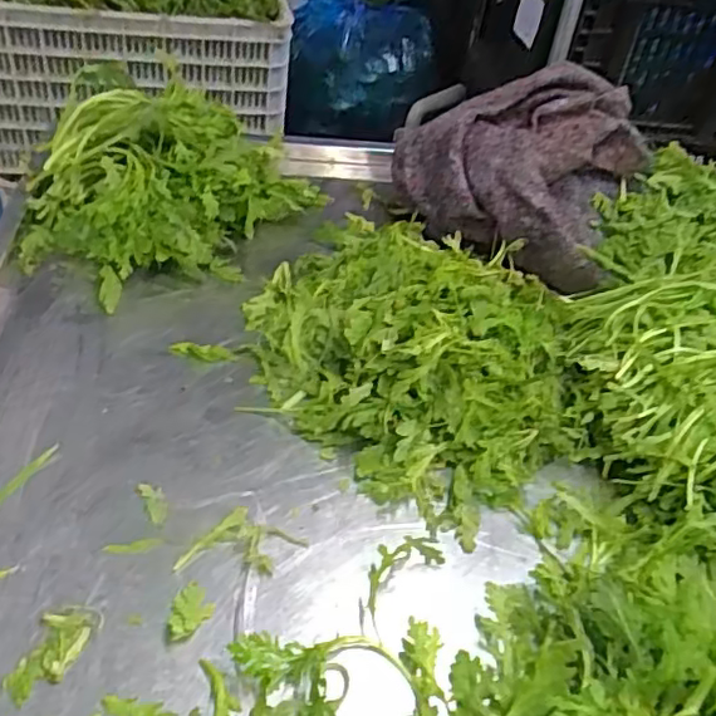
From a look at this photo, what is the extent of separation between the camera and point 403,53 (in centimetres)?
155.5

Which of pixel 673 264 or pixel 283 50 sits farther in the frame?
pixel 283 50

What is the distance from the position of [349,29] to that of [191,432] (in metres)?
1.292

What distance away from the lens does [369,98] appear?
1600mm

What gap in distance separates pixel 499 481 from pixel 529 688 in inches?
6.55

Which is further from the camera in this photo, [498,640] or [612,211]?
[612,211]

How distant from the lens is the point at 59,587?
434mm

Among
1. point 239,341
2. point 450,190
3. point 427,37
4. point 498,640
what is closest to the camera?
point 498,640

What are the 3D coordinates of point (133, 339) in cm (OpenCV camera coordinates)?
(-18.2, -1.5, 59.9)

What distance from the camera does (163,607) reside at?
0.430 meters

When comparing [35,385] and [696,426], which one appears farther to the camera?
[35,385]

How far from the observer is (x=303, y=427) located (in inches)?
21.29

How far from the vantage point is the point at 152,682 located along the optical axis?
0.398 m

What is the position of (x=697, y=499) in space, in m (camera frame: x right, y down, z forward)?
(0.215, 0.089, 0.467)

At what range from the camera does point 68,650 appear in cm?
40.2

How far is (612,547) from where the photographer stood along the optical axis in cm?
48.8

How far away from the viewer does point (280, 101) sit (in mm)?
1492

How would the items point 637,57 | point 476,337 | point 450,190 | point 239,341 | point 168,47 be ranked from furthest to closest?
point 168,47
point 637,57
point 450,190
point 239,341
point 476,337

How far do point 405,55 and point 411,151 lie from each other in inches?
37.26

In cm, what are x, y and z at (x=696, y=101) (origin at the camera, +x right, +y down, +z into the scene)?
(40.2, -30.5, 87.8)

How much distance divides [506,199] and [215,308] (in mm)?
270

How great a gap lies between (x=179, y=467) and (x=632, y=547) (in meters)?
0.307

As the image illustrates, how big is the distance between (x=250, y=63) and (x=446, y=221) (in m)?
0.889
